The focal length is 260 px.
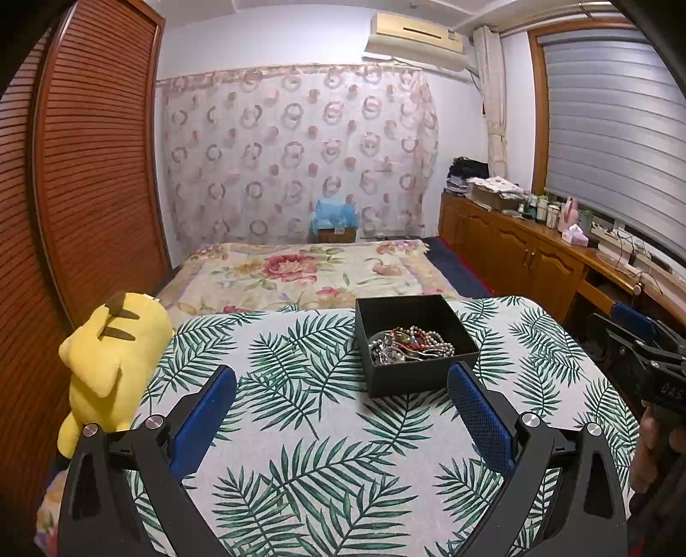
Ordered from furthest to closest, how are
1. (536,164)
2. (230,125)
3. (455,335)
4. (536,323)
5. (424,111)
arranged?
(424,111)
(230,125)
(536,164)
(536,323)
(455,335)

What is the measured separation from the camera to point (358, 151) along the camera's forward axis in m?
1.92

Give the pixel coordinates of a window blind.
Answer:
(613,128)

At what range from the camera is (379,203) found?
7.022ft

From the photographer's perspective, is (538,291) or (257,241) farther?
(257,241)

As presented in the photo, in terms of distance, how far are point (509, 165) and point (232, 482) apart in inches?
97.53

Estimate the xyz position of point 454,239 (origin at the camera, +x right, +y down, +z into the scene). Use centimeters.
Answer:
(96.0, -44.7, 210.0)

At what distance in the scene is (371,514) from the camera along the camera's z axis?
164mm

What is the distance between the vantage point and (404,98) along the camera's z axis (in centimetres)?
171.3

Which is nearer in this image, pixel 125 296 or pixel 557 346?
pixel 557 346

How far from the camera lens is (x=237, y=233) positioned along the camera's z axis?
2066 mm

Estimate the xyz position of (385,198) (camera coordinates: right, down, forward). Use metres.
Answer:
(0.364, -0.789, 2.121)

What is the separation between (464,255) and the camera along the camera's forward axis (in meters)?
1.97

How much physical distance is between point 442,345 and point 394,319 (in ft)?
0.26

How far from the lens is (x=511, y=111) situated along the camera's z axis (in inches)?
57.83

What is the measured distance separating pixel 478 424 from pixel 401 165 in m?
2.25

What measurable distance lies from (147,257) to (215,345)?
3.131 feet

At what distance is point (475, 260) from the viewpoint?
6.012ft
